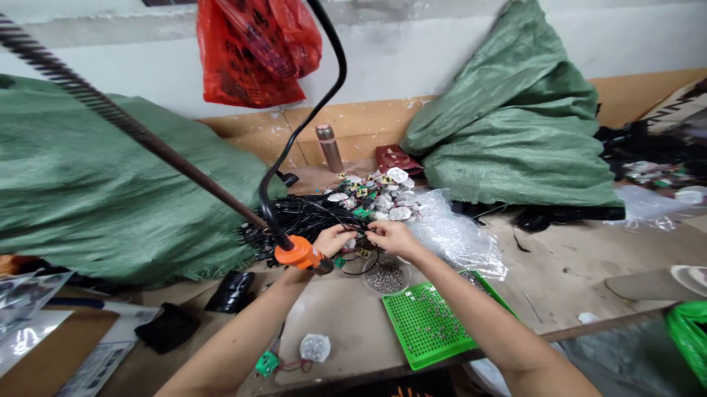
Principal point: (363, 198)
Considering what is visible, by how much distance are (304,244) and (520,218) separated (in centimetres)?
65.7

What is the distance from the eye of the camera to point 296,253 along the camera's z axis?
0.172 meters

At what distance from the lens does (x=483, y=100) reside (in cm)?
46.2

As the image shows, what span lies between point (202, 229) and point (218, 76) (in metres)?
0.495

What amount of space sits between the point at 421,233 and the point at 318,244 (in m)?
0.259

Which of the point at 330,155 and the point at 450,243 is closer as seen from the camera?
the point at 450,243

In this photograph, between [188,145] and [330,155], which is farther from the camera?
[330,155]

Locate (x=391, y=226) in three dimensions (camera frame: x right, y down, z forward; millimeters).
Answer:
(57, 75, 356)

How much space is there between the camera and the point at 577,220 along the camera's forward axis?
0.541 m

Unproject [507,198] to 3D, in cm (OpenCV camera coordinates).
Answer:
(40.0, -0.2, 48.7)

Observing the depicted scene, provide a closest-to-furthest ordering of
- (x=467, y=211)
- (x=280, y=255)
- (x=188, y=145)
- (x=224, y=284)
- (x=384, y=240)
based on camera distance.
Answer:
(x=280, y=255) < (x=384, y=240) < (x=188, y=145) < (x=224, y=284) < (x=467, y=211)

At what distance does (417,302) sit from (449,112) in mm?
691

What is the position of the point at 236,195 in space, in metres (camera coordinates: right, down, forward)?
(-0.335, -0.014, 0.461)

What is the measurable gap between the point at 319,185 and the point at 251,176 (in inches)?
11.88

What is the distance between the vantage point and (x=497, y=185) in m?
0.476

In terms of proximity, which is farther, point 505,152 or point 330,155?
point 330,155

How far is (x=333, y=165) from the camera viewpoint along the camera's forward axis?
31.11 inches

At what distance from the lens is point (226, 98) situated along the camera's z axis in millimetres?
469

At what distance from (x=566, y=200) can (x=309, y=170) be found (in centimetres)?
92.5

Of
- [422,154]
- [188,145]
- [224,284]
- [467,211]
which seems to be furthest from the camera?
[422,154]

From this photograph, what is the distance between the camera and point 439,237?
1.452 feet

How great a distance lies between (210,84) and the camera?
43.3cm

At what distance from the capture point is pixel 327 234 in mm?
389
